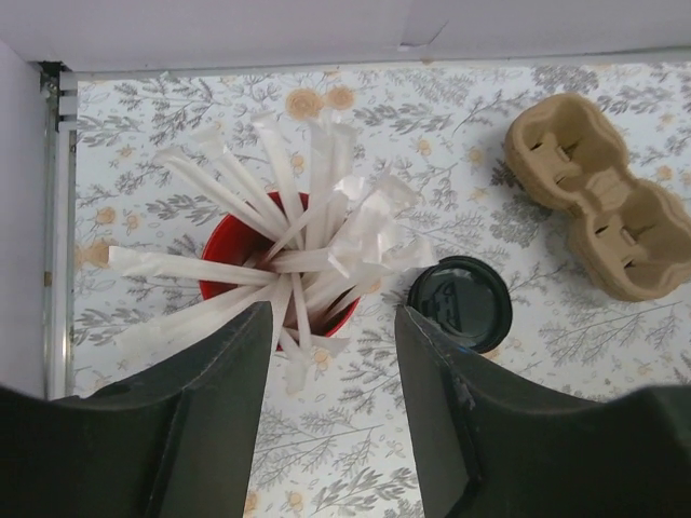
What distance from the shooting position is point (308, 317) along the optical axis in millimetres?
276

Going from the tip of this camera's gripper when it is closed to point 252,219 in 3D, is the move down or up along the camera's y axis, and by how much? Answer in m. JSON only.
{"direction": "up", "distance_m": 0.047}

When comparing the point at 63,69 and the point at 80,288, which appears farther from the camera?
the point at 63,69

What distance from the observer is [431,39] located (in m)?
0.472

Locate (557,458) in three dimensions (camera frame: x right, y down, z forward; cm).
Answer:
(2.5, 2.2, 4.7)

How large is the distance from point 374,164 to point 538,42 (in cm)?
25.5

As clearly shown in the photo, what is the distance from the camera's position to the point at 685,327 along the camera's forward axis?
0.447 metres

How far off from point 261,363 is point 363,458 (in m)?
0.309

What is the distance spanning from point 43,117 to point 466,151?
466 mm

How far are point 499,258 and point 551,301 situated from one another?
0.230 ft

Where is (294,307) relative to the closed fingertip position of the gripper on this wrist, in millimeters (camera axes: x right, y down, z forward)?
(-27, 11, 132)

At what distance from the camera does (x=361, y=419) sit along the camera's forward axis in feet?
1.328

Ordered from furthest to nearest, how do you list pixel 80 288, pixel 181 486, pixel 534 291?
pixel 534 291, pixel 80 288, pixel 181 486

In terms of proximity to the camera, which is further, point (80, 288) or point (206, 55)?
point (206, 55)

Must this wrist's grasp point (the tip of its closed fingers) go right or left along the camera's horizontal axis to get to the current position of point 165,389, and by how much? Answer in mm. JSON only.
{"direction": "left", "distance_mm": 29}

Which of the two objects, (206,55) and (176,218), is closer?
(176,218)

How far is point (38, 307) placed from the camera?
1.376 feet

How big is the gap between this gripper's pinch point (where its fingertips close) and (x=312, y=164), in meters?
0.129

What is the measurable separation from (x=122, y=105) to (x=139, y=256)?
30.7 cm

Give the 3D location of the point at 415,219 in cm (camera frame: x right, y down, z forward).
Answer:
(8.2, -4.5, 44.5)

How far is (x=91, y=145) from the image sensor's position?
1.422 feet

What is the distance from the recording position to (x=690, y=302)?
453mm

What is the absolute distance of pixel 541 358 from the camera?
429mm

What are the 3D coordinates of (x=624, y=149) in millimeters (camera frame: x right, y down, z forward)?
(281, -111, 408)

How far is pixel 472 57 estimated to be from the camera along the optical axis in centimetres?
50.1

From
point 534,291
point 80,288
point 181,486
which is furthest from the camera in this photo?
point 534,291

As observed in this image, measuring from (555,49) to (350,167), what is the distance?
42.2 cm
